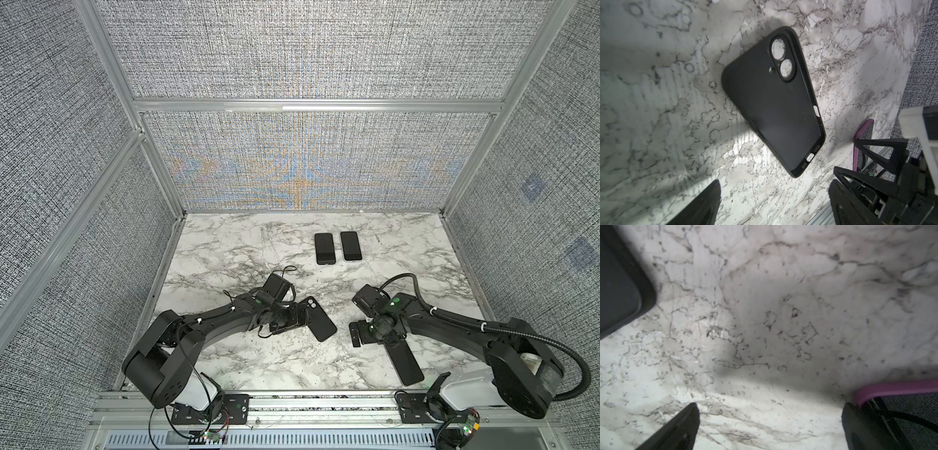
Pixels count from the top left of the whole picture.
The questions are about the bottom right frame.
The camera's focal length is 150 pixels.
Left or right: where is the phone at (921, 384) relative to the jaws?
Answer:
I'm going with right.
